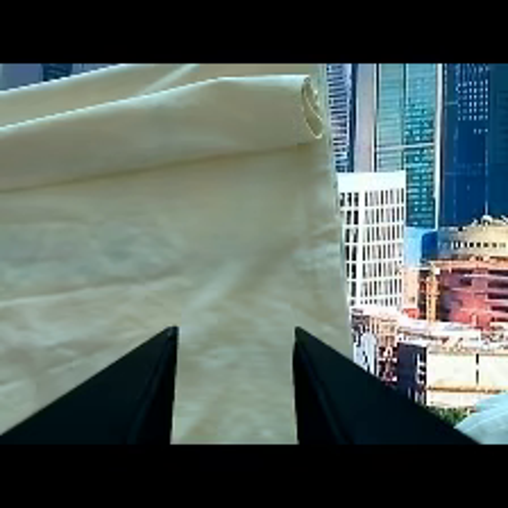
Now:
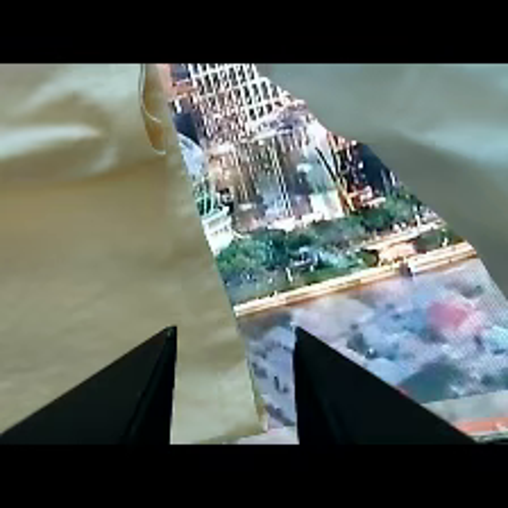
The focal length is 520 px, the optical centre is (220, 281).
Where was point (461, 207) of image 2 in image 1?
out of view
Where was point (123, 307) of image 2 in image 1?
out of view
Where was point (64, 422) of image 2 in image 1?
on the gripper
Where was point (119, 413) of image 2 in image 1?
on the gripper
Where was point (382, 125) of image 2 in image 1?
out of view
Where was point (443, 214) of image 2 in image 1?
out of view
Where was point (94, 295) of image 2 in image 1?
out of view
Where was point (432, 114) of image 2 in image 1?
out of view
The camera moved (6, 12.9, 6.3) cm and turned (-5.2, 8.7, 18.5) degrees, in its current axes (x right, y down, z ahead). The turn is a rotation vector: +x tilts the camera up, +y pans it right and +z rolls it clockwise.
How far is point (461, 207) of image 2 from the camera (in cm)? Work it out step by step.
Match in image 1: out of view, so can't triangulate
Estimated depth: about 20.7 cm
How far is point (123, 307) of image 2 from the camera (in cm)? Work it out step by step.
Match in image 1: out of view, so can't triangulate
Estimated depth: about 31.0 cm
